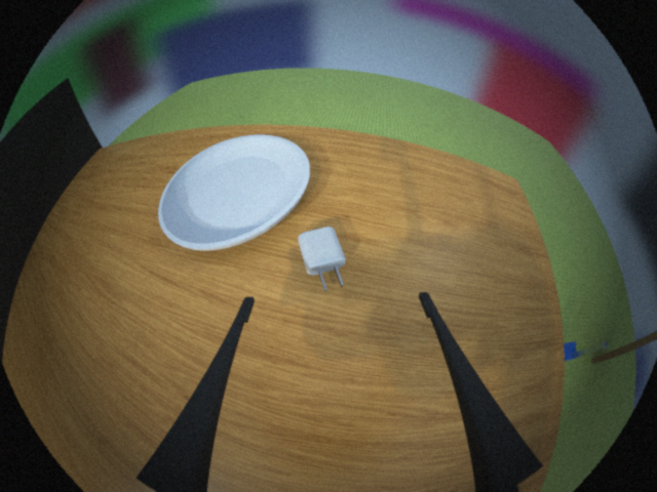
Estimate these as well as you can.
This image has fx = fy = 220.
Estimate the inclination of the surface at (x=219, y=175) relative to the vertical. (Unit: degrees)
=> 90
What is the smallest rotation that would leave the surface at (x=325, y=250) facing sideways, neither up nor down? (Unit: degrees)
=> 90
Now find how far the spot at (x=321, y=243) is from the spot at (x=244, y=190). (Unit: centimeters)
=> 12
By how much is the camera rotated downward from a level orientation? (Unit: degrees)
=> 59
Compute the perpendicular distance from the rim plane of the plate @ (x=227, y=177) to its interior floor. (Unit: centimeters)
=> 2
